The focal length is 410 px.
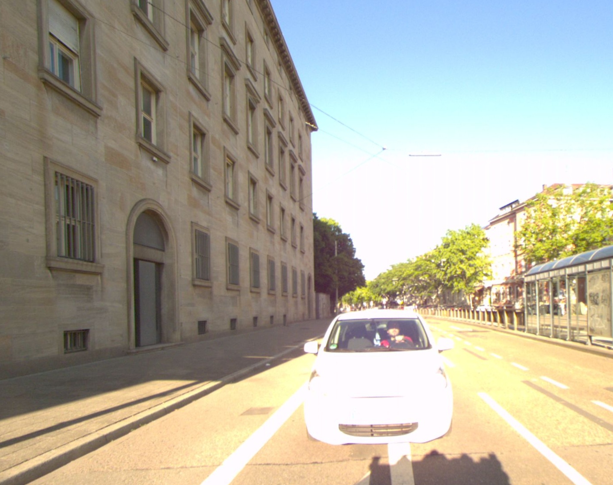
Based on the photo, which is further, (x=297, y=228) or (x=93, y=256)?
(x=297, y=228)

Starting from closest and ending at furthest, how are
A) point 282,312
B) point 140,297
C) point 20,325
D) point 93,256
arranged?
point 20,325, point 93,256, point 140,297, point 282,312

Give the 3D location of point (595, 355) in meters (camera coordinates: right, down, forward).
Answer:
(7.67, 2.91, 9.24)

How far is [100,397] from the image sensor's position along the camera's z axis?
25.4 ft

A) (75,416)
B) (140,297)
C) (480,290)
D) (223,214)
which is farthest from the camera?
(480,290)

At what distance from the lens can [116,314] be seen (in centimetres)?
1221

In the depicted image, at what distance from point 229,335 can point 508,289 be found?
53.6m

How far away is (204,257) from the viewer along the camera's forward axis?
1774 cm

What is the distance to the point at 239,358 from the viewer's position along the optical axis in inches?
505

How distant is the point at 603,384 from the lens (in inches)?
253

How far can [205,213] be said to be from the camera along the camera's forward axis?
1828 cm

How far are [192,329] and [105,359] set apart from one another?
4.86 meters

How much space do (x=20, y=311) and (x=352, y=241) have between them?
183 ft

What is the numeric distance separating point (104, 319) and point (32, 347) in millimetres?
2241

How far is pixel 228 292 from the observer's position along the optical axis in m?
19.9

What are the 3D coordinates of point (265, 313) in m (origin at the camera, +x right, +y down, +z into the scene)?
(-2.32, 4.39, 25.30)

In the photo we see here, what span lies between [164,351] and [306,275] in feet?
81.2

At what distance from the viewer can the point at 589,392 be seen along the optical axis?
606 cm

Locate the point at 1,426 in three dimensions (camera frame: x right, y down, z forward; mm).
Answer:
(-4068, 2547, 6083)

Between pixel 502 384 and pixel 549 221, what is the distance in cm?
3761

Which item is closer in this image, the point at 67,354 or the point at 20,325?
the point at 20,325

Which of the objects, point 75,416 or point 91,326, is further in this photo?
point 91,326

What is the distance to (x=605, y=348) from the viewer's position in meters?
10.4
